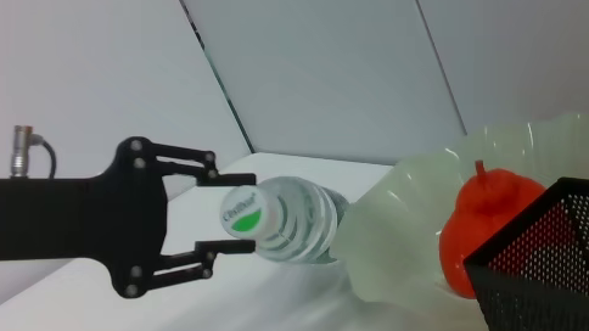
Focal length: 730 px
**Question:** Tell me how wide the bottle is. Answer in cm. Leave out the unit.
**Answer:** 5.8

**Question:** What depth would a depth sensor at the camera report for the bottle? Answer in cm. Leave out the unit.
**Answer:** 48.6

